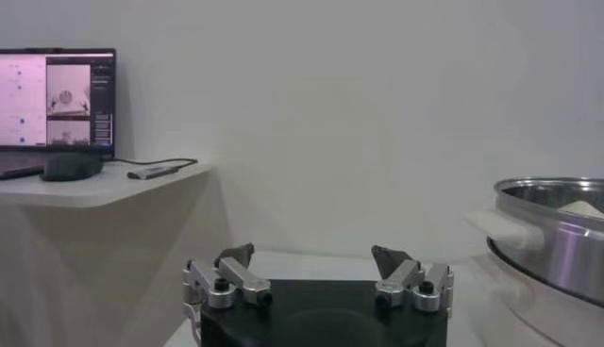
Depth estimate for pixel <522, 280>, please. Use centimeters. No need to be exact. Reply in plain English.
The depth is 31 centimeters.
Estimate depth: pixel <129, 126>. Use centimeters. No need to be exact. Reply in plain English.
Its depth is about 73 centimeters.
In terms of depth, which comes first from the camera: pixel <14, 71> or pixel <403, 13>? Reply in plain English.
Pretty sure it's pixel <403, 13>.
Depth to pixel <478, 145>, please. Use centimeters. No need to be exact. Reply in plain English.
Estimated at 62 centimeters.
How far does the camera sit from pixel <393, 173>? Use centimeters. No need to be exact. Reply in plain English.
About 66 centimeters.
